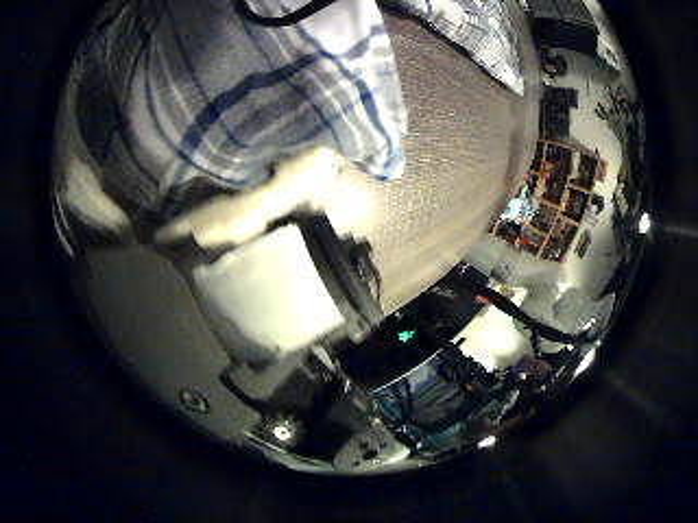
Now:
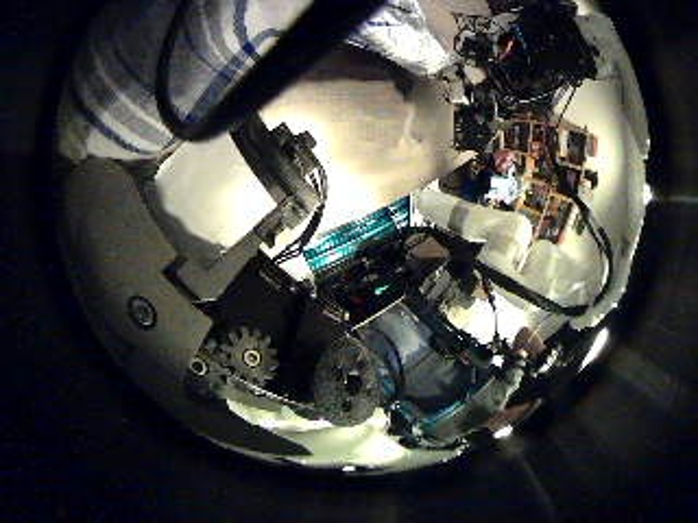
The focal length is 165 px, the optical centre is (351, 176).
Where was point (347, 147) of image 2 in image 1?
[442, 214]
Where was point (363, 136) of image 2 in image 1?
[461, 193]
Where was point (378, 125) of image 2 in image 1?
[477, 173]
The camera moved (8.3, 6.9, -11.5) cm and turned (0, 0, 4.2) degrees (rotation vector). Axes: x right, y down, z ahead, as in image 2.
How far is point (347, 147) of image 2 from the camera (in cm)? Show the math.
Same point in image 1: (442, 214)
Lens distortion: too large to triangulate
Depth ≈ 23.9 cm
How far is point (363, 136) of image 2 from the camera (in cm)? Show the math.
Same point in image 1: (461, 193)
Lens distortion: too large to triangulate
Depth ≈ 24.6 cm
